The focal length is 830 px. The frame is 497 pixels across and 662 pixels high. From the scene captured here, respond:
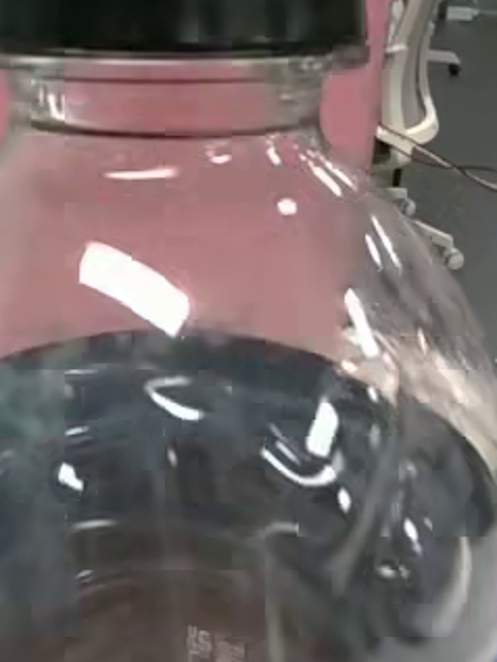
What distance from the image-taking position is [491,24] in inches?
245.97

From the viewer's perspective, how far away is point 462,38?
5.599m

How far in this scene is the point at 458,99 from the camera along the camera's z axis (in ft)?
13.597

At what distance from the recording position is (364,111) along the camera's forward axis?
0.234m

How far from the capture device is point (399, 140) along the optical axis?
2.127m

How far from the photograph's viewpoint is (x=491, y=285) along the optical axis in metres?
2.330
